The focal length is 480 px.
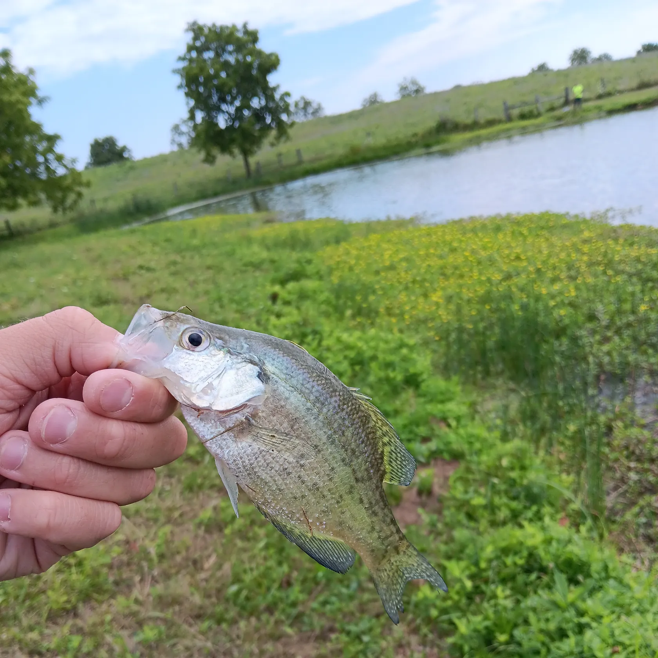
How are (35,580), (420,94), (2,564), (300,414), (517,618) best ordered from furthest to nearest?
(420,94)
(35,580)
(517,618)
(2,564)
(300,414)

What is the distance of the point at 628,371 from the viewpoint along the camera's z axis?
15.4 feet

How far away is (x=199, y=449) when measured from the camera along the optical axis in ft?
13.9

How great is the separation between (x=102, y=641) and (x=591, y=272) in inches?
251

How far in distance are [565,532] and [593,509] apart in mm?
532

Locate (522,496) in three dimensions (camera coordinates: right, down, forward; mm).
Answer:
(1311, 1134, 3260)

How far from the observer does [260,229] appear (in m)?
14.9

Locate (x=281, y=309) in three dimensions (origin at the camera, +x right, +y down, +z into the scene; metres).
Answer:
(-0.66, -0.27, 6.66)

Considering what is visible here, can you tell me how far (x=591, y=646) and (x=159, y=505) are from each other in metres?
2.87

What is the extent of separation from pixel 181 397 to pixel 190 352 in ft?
0.41

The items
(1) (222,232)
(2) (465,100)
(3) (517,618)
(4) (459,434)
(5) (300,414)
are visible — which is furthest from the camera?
(2) (465,100)

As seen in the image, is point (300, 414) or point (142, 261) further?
point (142, 261)

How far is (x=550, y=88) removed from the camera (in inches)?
1469

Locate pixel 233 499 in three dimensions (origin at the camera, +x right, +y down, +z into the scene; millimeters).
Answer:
(-262, 468, 1323)

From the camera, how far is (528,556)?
281cm

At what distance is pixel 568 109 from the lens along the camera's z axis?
1180 inches

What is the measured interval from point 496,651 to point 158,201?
32834mm

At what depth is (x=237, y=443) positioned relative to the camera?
4.20 feet

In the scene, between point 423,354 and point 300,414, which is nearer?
point 300,414

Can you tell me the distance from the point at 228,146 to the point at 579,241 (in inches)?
1263

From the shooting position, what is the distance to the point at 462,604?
8.90 ft

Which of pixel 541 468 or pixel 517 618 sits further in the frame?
pixel 541 468

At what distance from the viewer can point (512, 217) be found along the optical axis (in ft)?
34.5
